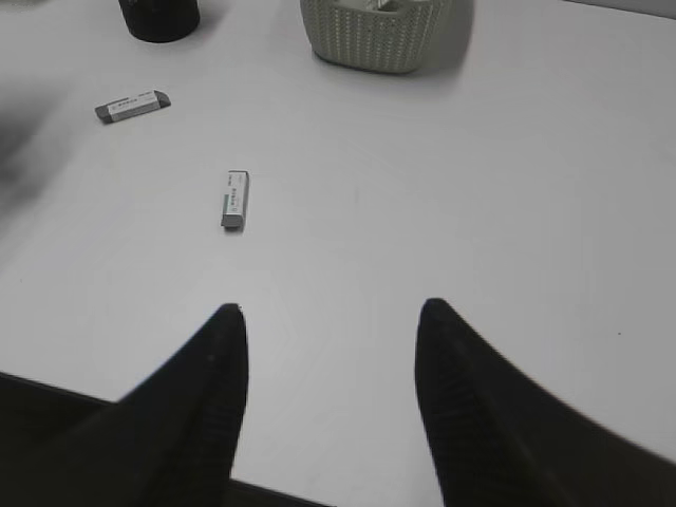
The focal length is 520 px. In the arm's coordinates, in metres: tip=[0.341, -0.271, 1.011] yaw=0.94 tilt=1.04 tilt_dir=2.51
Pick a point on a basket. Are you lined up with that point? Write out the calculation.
Basket: pixel (372, 32)
Where the gripper would land, going straight down: (332, 497)
Gap right in the picture ≈ 0.043 m
Gap up in the picture ≈ 0.374 m
Picture right, in the arm's axes = (cos(yaw), sin(yaw)) = (cos(0.94), sin(0.94)) = (0.590, 0.808)
Picture up, in the arm's axes = (-sin(yaw), cos(yaw)) = (-0.808, 0.590)
Move = gap right * picture right + gap up * picture up = 0.043 * (0.590, 0.808) + 0.374 * (-0.808, 0.590) = (-0.277, 0.255) m
Target = tip + move = (0.341, -0.271) + (-0.277, 0.255) = (0.064, -0.016) m
Distance to move = sqrt((-0.277)^2 + 0.255^2) = 0.377 m
Lined up (within 0.02 m)? 0.377 >= 0.02, so no
